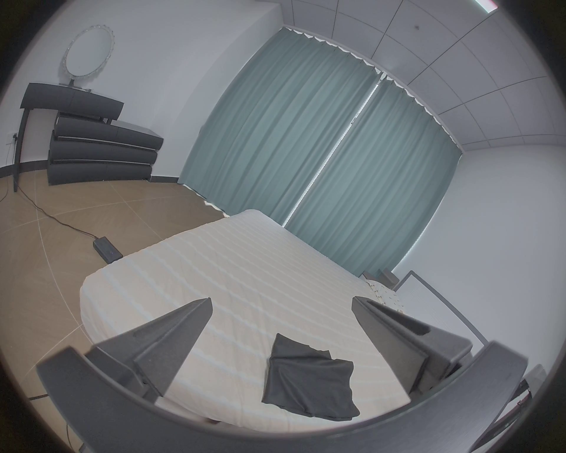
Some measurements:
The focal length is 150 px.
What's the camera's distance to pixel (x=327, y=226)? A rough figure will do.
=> 6 ft.
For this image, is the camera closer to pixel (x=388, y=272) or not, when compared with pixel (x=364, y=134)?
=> No.
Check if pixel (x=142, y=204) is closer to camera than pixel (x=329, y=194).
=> Yes.
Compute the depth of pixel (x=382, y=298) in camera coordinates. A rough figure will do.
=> 4 ft.
